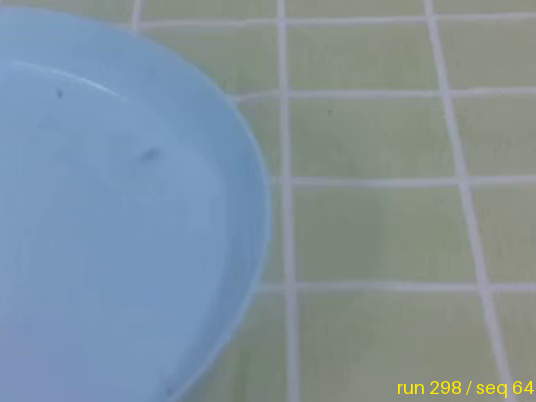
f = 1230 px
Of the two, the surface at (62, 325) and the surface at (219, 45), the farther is the surface at (219, 45).
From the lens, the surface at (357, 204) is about 36 cm away.
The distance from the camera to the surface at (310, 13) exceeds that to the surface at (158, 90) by 6 cm.
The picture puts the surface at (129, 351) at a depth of 31 cm.
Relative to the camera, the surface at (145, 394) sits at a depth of 30 cm.
